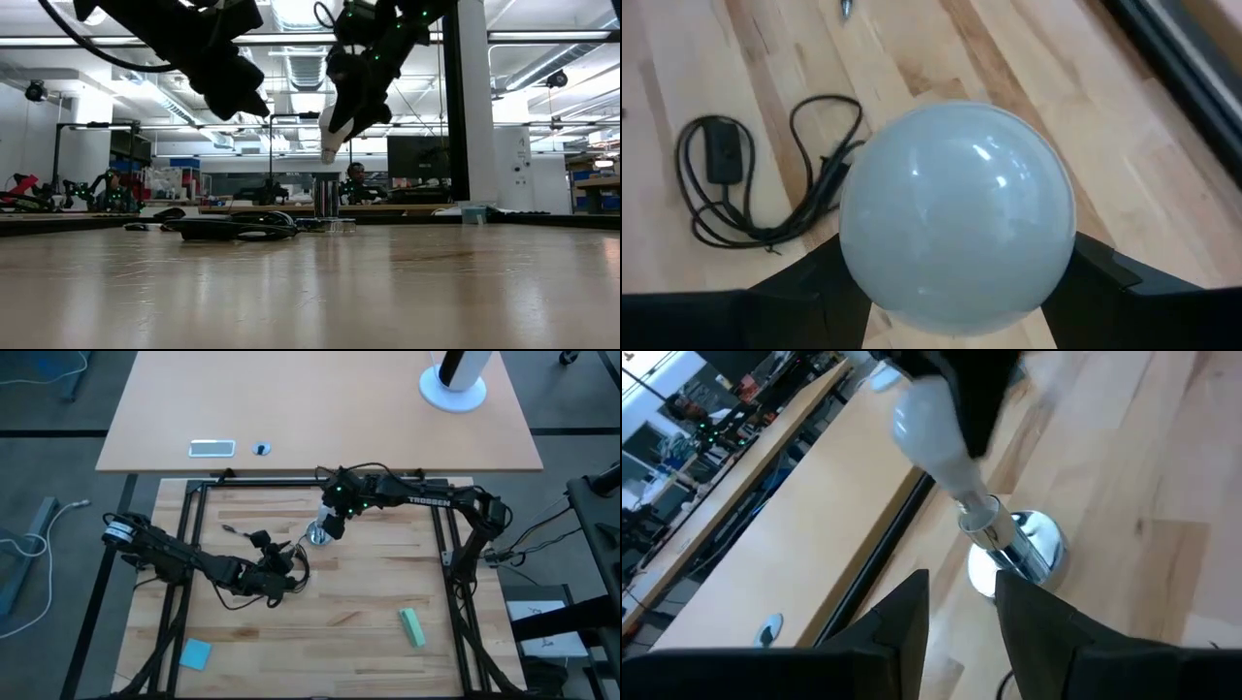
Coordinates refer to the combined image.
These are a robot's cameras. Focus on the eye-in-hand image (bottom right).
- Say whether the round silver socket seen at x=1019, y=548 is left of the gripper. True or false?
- false
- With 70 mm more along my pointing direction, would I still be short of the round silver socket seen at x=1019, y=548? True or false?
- true
